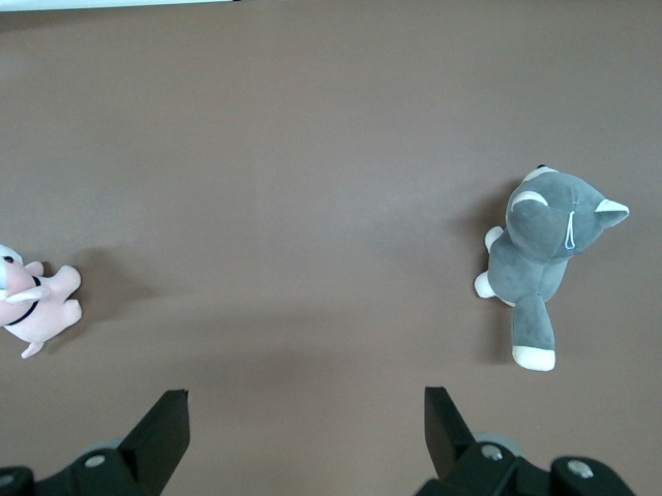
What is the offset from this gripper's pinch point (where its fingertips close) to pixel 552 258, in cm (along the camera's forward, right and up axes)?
(34.7, 29.3, 4.8)

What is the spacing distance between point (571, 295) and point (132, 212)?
71.1 cm

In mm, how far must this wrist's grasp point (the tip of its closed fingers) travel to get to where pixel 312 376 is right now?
497

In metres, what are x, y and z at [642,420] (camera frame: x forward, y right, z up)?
(0.630, 0.491, -0.271)

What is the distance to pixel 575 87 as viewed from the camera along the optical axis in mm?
627

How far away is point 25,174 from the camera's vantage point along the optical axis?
639 millimetres

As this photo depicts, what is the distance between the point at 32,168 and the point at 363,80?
1.807ft

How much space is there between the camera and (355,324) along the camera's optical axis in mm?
637

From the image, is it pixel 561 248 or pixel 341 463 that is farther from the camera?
pixel 341 463

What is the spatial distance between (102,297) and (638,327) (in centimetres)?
85.6

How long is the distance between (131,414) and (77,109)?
502 millimetres

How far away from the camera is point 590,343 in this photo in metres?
0.63

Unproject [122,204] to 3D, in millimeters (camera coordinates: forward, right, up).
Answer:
(638, -338, 73)

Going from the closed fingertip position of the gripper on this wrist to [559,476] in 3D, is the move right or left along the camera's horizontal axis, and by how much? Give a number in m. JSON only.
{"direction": "right", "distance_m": 0.064}

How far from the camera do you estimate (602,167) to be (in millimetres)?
627

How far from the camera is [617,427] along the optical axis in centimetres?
63.1

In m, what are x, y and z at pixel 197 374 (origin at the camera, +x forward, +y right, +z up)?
(0.640, -0.219, -0.201)

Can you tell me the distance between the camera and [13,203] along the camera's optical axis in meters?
0.64

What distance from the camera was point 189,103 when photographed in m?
0.64

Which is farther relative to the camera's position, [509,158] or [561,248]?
[509,158]

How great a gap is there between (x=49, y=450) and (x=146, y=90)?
1.977 ft

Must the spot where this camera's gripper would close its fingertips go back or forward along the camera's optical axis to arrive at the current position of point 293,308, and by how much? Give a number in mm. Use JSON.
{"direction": "forward", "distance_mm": 474}

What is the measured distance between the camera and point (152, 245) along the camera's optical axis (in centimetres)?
63.8

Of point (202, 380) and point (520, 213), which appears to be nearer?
point (520, 213)

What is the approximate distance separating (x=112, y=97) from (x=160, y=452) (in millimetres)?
670
